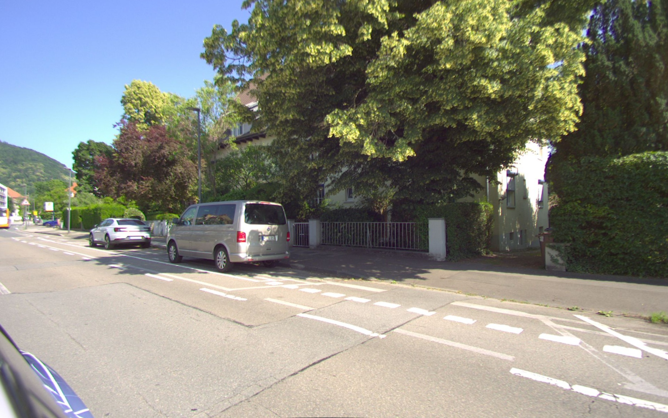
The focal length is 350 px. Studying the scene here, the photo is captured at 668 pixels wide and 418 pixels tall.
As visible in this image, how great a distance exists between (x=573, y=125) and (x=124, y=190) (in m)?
26.8

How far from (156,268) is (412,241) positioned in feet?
29.9

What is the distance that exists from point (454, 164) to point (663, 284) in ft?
22.1

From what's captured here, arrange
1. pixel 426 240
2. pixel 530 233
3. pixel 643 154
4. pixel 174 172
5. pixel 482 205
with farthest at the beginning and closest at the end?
pixel 174 172 > pixel 530 233 > pixel 482 205 > pixel 426 240 > pixel 643 154

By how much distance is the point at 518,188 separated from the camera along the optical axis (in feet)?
57.4

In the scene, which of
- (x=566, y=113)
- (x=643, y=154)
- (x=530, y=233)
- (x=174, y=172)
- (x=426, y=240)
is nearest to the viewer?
(x=566, y=113)

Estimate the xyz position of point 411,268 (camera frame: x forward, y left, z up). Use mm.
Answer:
(9730, -2303, -1649)

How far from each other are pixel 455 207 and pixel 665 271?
15.6 ft

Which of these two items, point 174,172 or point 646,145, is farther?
point 174,172

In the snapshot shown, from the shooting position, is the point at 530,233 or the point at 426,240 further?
the point at 530,233

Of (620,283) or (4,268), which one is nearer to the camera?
(620,283)

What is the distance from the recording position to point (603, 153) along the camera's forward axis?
7992mm

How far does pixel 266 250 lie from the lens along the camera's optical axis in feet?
30.8

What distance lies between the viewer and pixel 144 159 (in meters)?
24.8

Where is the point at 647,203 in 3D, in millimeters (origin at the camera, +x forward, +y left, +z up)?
(7303, -6715, 89)

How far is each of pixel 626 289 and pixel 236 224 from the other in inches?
334

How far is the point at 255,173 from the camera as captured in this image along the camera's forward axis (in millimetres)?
20768

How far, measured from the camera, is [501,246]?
15.0 meters

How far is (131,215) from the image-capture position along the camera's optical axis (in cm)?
3425

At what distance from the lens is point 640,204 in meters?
7.38

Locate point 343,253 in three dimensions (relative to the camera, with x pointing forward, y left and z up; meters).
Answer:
(12.98, -0.56, -1.64)

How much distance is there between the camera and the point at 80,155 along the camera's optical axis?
51.5 metres

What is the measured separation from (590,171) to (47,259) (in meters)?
18.0
